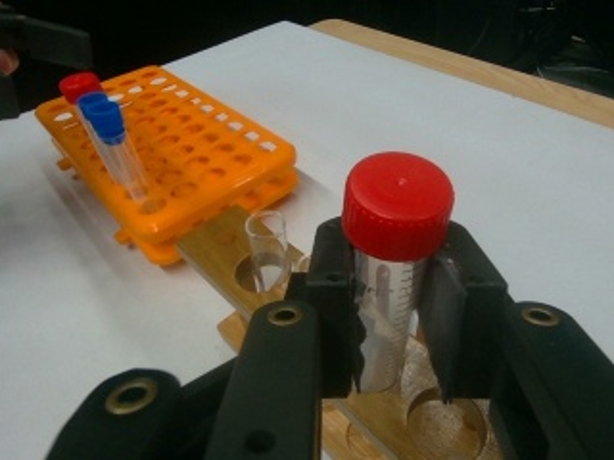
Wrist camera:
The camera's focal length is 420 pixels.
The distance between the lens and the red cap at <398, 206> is 6 cm.
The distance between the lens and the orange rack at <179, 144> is 33 cm.
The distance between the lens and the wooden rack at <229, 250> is 18 cm.
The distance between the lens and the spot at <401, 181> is 7 cm.
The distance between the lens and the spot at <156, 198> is 28 cm.
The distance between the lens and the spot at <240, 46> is 59 cm.
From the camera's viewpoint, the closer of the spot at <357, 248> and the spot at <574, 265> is the spot at <357, 248>.
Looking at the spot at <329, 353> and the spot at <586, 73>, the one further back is the spot at <586, 73>.
